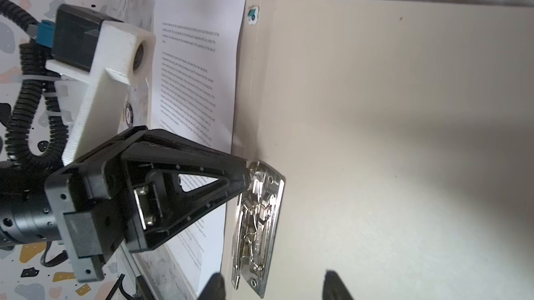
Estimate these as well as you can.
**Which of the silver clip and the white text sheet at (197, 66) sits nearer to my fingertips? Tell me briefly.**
The silver clip is nearer.

